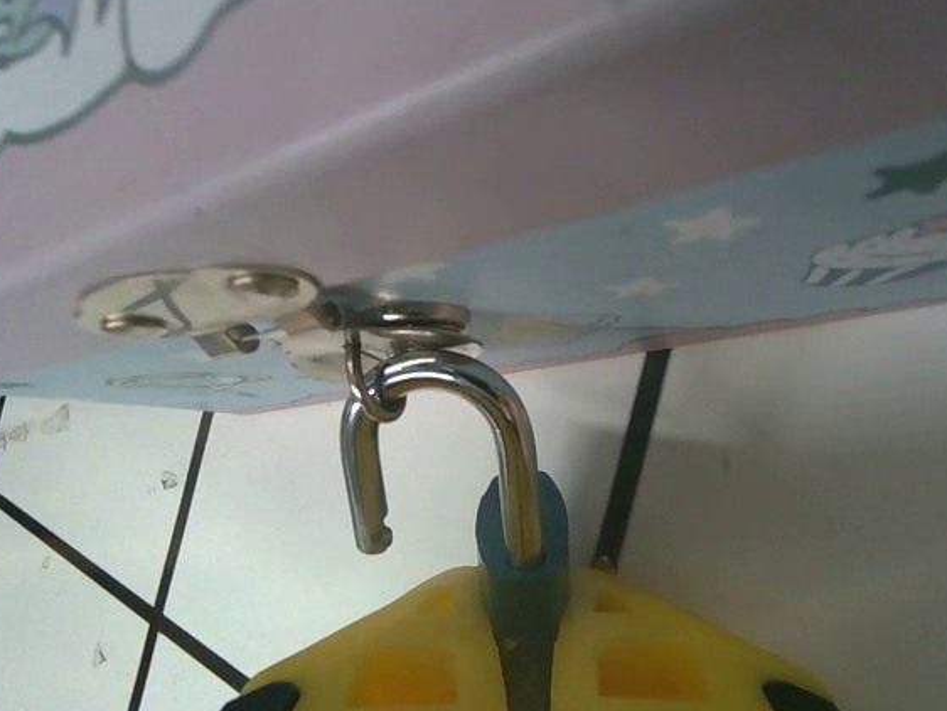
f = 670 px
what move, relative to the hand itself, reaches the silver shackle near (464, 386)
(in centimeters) left by 0.7, up by 3.9 and back by 0.6
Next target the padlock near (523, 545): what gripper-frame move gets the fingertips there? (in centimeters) left by 0.1, up by 2.1 and back by 0.9
